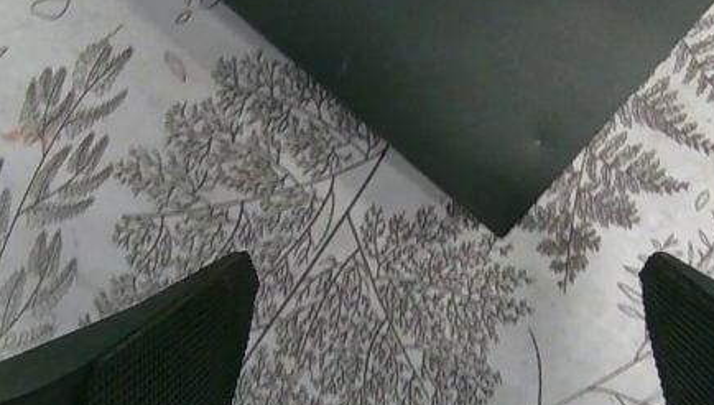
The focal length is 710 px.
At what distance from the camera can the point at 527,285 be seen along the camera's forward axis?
176mm

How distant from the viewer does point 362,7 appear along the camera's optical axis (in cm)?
14.4

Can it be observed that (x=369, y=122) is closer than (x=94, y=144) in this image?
Yes

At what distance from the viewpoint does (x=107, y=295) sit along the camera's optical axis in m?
0.188

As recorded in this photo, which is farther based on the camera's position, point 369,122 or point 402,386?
point 402,386

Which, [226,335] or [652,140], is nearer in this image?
[226,335]

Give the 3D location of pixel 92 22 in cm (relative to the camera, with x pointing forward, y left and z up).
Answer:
(17.6, 6.2, 4.3)

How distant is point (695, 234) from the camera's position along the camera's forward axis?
16.9cm

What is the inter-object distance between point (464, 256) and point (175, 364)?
83mm

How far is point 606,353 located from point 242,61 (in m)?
0.116

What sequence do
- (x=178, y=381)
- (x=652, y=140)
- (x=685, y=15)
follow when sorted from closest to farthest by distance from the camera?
1. (x=178, y=381)
2. (x=685, y=15)
3. (x=652, y=140)

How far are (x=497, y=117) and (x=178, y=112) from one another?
7.9 cm

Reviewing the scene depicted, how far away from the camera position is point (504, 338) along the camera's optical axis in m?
0.179

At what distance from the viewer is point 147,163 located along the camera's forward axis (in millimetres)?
180

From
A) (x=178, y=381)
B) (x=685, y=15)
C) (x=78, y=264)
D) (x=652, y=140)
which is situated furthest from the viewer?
(x=78, y=264)

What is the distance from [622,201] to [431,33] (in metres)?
0.067

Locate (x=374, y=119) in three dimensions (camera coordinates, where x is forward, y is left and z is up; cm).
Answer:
(14.8, -0.4, 1.7)

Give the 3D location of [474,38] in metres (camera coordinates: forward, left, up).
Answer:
(0.142, -0.024, 0.034)

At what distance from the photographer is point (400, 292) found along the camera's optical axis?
0.180 m

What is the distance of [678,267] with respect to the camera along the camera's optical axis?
12.7 cm

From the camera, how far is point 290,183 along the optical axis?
0.582 feet

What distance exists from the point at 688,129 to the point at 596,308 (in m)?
0.051

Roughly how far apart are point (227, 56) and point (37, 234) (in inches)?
2.55
